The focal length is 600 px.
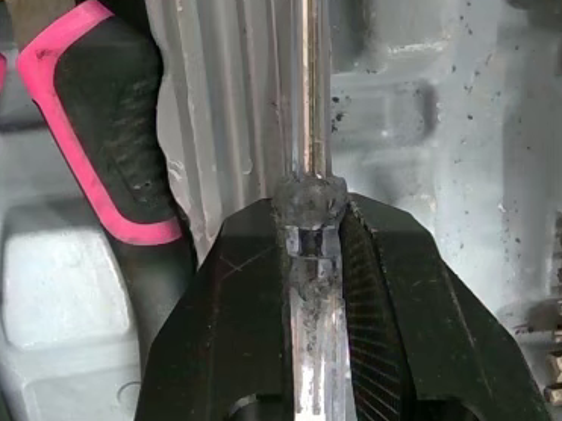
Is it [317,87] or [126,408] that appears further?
[126,408]

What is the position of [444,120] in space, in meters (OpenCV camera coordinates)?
(0.032, -0.018, 0.118)

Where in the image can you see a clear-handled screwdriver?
(303, 81)

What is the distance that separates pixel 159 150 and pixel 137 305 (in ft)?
0.099

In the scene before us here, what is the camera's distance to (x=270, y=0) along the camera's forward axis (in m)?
0.095

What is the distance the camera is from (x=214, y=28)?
0.096 m

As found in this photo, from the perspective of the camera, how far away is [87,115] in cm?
9.7

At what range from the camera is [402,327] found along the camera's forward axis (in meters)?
0.067

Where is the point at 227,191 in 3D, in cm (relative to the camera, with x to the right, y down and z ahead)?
(-1.0, -0.4, 10.6)

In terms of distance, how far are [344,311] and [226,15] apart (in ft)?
0.173

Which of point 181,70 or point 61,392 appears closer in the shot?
point 181,70

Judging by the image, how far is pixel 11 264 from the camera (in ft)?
0.372

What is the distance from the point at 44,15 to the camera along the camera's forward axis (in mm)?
93

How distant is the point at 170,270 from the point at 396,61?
5.6 centimetres

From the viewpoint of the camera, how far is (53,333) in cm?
12.1

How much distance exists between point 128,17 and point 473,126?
0.070m

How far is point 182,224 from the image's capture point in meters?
0.110

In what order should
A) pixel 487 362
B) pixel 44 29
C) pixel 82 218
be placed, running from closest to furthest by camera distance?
pixel 487 362, pixel 44 29, pixel 82 218
